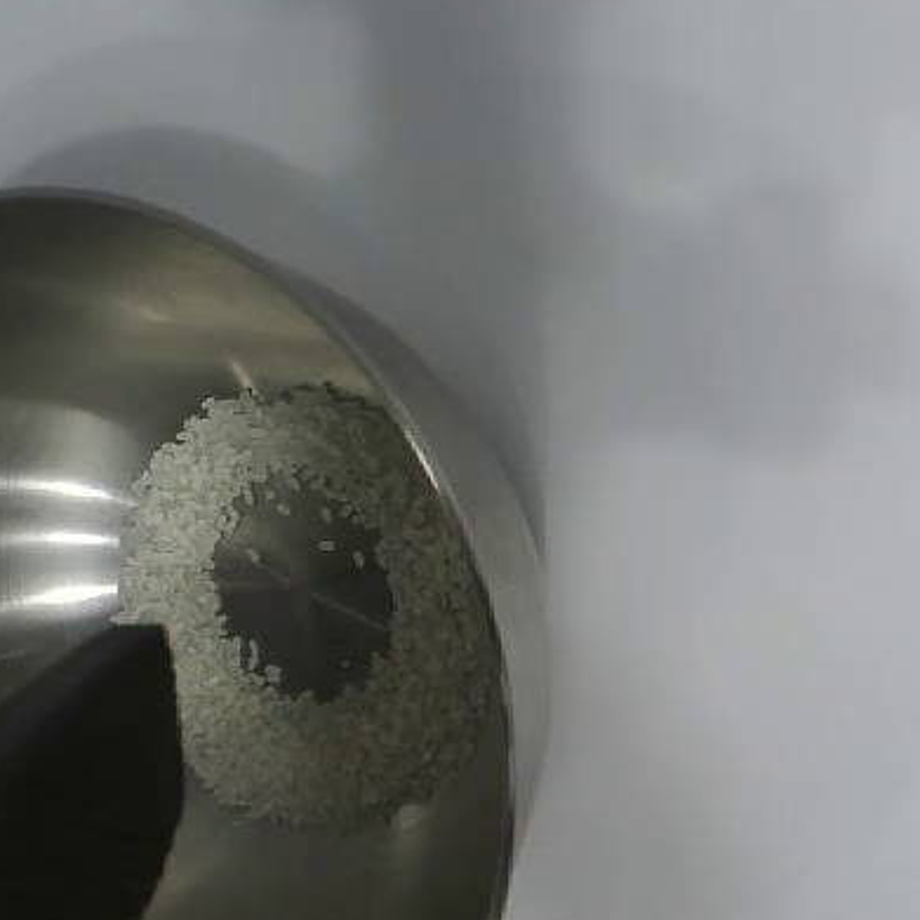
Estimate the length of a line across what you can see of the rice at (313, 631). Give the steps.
Actual size ≈ 12.1 cm
Edges: (203, 410), (401, 805)
Size in pixels = √((401 − 203)² + (805 − 410)²) = 442 px
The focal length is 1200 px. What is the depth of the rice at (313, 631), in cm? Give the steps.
Distance from the camera = focal length × actual size ÷ size in pixels = 1200 × 12.1 ÷ 442 = 32.9 cm
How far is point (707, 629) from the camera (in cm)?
30.7
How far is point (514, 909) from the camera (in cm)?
32.7
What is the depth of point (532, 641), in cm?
24.9
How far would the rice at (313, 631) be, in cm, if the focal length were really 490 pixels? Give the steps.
Distance from the camera = focal length × actual size ÷ size in pixels = 490 × 12.1 ÷ 442 = 13.4 cm
